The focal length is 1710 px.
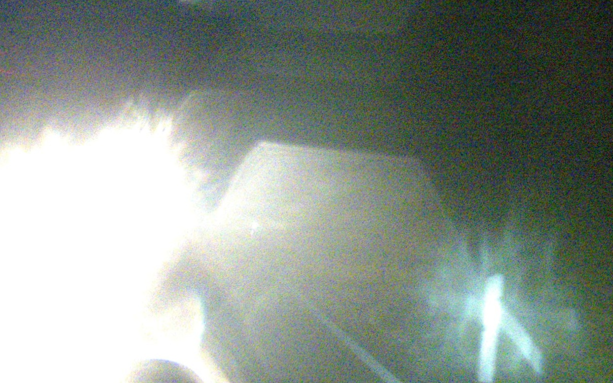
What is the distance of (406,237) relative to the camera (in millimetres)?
42054

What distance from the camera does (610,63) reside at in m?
29.1

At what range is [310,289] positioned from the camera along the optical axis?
92.2 feet

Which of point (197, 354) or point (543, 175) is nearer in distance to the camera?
point (197, 354)

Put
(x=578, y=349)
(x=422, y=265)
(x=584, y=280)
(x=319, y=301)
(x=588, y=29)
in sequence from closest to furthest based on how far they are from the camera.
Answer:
(x=578, y=349)
(x=584, y=280)
(x=319, y=301)
(x=588, y=29)
(x=422, y=265)

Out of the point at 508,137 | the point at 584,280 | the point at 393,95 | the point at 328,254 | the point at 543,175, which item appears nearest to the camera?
the point at 584,280

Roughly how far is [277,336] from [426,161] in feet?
104

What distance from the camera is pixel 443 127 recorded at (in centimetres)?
4497

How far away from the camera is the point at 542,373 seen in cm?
1480

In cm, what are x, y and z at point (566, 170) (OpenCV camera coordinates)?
(578, -46, 3844)

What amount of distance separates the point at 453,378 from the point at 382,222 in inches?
1417

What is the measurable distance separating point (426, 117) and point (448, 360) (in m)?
33.6

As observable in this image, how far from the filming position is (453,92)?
42289 millimetres

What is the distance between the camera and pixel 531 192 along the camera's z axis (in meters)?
36.3

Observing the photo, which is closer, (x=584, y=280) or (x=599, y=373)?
(x=599, y=373)

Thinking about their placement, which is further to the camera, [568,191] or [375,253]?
[375,253]

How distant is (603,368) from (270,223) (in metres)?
47.7

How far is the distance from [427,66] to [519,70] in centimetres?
454

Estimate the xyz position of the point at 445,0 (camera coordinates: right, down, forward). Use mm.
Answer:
(2713, -3702, 33688)

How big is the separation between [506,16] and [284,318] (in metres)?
14.3

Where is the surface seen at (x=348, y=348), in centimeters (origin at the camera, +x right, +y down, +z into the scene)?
(43, 161, 1773)

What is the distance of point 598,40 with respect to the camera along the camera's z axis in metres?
28.6

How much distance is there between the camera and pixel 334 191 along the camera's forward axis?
69.2 metres
